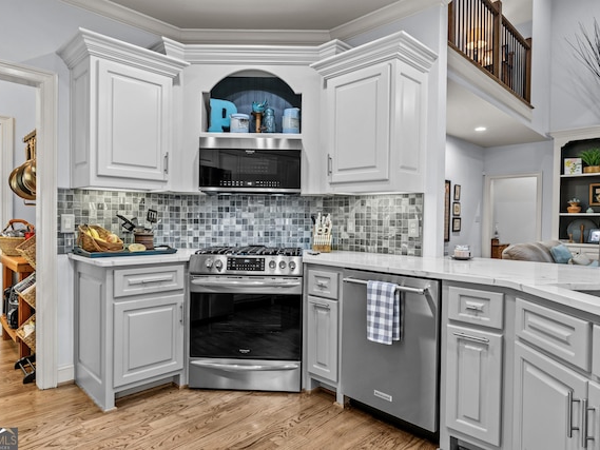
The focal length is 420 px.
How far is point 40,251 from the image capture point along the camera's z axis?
279 cm

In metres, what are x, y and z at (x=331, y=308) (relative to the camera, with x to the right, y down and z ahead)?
(0.20, 0.53, 2.68)

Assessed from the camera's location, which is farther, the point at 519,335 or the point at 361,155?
the point at 361,155

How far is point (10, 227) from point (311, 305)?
3.12 meters

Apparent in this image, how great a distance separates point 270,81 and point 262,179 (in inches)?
37.6

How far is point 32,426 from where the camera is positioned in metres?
2.31

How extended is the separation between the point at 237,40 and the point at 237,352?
249 centimetres

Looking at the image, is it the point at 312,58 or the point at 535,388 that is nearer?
the point at 535,388

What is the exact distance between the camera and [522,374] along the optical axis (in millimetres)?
1835

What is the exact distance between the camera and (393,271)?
2323 millimetres

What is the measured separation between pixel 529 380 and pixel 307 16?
111 inches

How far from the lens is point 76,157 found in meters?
2.83

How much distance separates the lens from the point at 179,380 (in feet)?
9.47

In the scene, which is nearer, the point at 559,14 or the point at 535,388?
the point at 535,388

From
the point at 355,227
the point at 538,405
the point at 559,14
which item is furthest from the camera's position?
the point at 559,14

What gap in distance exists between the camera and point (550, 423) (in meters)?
1.67

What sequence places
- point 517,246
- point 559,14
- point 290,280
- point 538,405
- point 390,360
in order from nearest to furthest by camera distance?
point 538,405, point 390,360, point 290,280, point 517,246, point 559,14

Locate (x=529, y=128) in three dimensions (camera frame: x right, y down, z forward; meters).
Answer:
(3.13, -1.33, 5.87)

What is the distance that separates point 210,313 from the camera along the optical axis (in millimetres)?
2841

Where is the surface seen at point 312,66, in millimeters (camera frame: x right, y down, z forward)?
(89, -1134, 3035)

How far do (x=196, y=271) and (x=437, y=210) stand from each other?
1.68 m

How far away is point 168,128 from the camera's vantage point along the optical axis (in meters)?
3.00

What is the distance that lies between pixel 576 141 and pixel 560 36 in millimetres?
1634
